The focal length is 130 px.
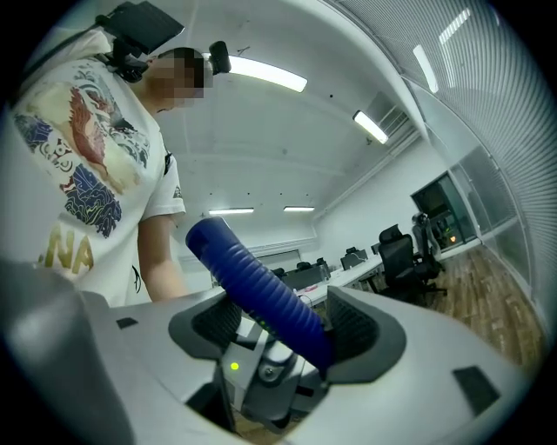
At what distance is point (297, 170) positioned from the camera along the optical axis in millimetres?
3756

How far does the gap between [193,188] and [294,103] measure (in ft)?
10.743

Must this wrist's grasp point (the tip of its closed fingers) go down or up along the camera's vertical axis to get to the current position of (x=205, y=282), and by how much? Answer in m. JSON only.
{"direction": "down", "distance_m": 2.023}

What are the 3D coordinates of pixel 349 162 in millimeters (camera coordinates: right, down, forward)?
(2238, -1995, 3873)

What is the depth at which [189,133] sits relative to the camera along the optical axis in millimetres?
1928

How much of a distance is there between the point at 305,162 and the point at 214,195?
2.924 m

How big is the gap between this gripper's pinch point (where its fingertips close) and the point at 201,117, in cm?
294.7

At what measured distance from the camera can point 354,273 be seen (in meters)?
1.788

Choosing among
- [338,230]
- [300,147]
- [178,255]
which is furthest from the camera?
[338,230]

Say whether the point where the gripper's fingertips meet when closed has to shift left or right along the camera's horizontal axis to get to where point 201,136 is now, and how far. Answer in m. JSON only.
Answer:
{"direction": "left", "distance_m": 1.585}

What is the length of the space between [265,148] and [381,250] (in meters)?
3.070

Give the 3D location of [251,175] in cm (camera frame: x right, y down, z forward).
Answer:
(-85.8, -132.6, 347.3)

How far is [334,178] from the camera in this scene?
448.6 cm

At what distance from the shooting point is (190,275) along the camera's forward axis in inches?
150.65

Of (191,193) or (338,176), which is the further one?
(338,176)

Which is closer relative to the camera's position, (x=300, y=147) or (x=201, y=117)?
(x=201, y=117)

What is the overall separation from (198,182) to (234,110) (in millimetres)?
2107

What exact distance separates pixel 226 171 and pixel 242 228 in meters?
2.466

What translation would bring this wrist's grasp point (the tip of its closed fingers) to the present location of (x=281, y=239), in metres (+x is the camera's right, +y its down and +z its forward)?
(-0.014, 0.655, 5.421)

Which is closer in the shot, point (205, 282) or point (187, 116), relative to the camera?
point (187, 116)

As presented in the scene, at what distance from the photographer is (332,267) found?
17.514ft

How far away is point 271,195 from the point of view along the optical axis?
462.2cm

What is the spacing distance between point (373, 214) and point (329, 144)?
101.55 inches

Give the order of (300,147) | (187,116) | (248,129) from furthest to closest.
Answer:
(300,147)
(248,129)
(187,116)

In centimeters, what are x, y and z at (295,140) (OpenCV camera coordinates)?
(31.9, -196.6, 282.0)

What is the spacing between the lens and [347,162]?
381.0cm

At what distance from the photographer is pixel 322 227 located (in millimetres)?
5821
